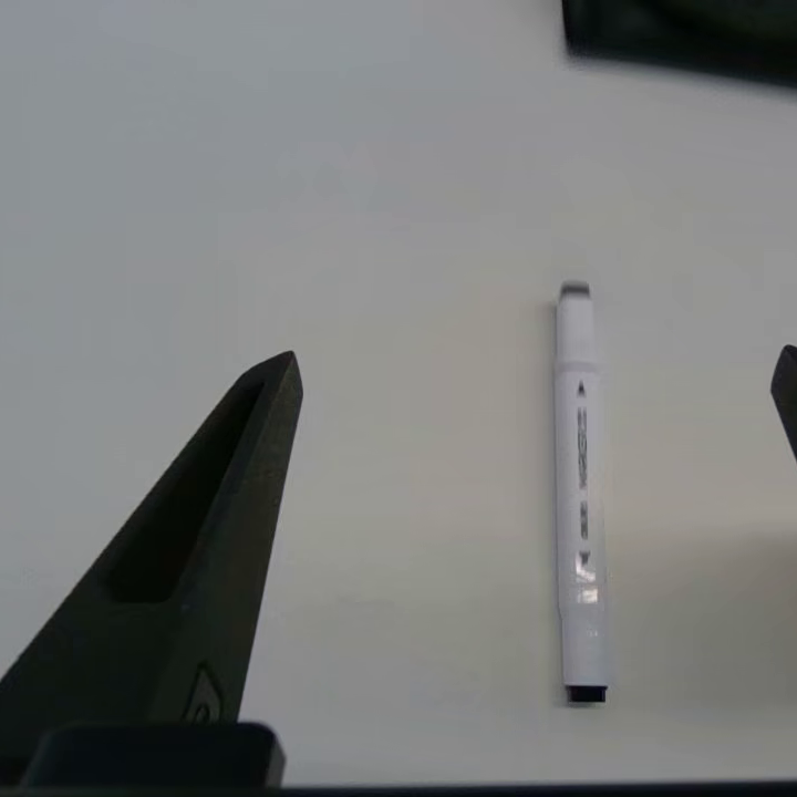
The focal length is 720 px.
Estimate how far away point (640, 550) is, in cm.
26.1
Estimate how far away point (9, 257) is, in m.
0.281
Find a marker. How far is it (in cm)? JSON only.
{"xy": [580, 499], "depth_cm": 26.4}
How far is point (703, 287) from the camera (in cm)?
31.0
